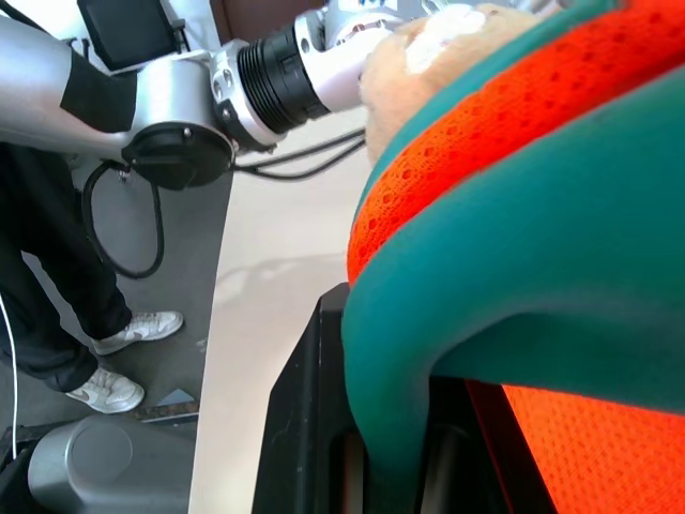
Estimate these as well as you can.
Pixel (176, 56) — depth? Tell me briefly.
Answer: Close to 26.1cm.
quick q: pixel (472, 259) farther from cam than pixel (125, 134)? True or false?
Answer: False
Farther one, pixel (127, 357) or pixel (466, 165)? Tell me briefly.
Answer: The more distant is pixel (127, 357).
Say the depth of pixel (256, 116). Tell me briefly.
Answer: About 25.7cm from the camera.
